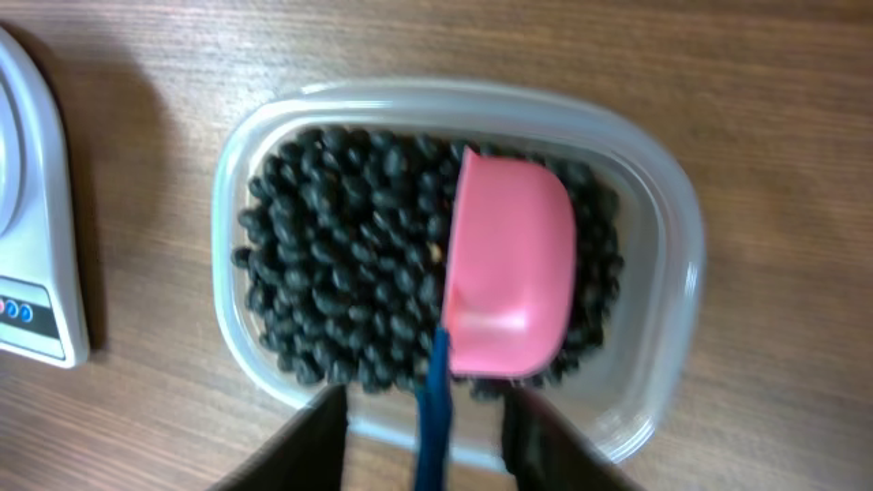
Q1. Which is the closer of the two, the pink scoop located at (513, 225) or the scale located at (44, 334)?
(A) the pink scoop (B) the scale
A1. A

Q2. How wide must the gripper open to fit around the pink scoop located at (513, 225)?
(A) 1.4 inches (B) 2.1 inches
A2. A

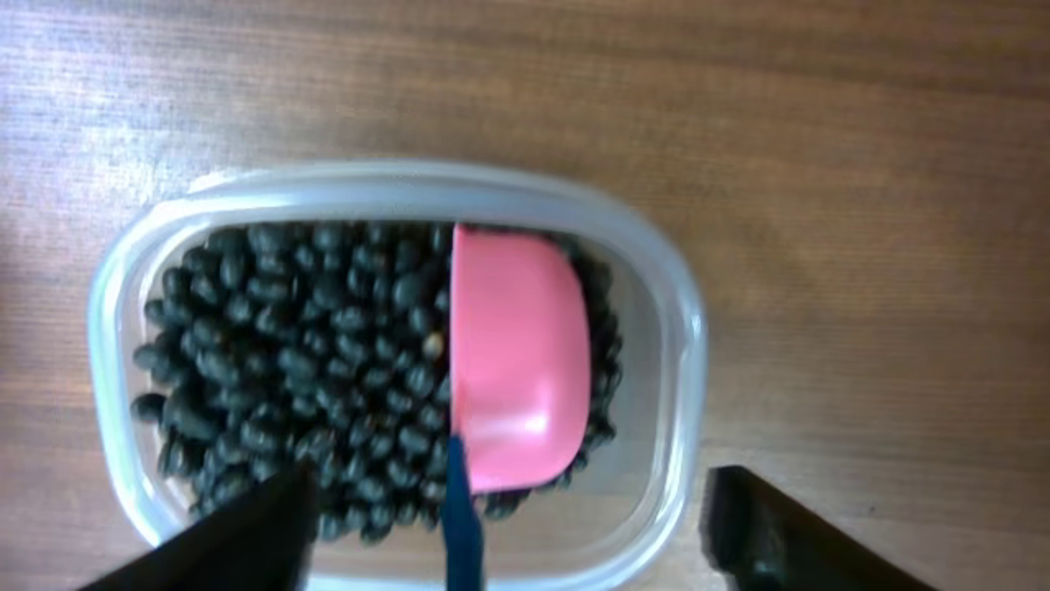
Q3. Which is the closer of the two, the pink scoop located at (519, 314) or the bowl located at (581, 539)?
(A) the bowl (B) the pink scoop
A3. B

